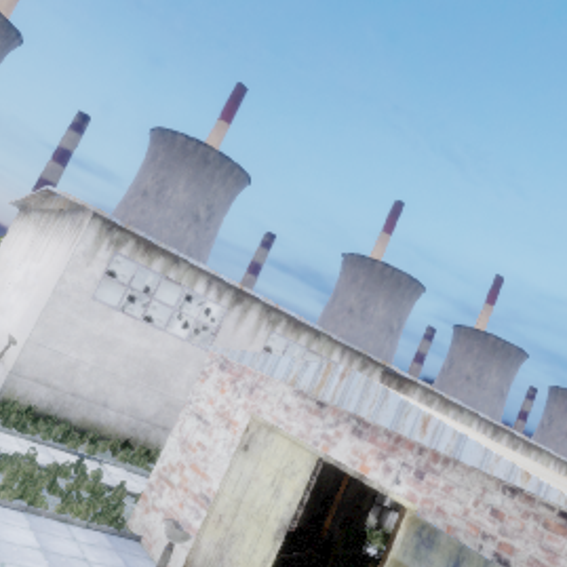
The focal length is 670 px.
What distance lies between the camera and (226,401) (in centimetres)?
1696

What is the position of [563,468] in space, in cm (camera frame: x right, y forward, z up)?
(1825, 4286, -1203)

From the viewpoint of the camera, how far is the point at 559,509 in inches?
351

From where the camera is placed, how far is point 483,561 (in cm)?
904

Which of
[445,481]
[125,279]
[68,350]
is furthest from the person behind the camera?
[125,279]

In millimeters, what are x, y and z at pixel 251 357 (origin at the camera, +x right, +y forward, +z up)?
(-712, 16450, -1786)

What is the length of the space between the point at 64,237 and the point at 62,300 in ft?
11.5

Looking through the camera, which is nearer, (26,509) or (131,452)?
(26,509)

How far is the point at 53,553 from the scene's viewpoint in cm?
1418

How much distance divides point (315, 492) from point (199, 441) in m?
5.32

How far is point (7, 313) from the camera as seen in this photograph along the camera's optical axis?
30510 millimetres

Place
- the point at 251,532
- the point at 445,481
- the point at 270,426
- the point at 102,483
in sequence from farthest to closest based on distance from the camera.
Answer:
the point at 102,483, the point at 270,426, the point at 251,532, the point at 445,481

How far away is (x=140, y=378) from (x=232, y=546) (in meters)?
14.9

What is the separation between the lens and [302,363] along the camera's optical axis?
14670 mm

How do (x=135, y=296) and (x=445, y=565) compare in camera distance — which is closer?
(x=445, y=565)

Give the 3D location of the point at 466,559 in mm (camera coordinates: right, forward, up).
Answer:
(2573, 9320, -3838)

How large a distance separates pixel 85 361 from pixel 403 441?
18.2 meters

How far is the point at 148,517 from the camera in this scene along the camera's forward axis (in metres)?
17.5

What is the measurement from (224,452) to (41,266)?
16.8m

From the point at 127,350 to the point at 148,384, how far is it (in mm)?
1728

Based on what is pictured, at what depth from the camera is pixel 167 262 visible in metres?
28.2

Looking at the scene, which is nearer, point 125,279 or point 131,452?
point 131,452

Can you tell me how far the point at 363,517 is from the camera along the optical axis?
21828 mm
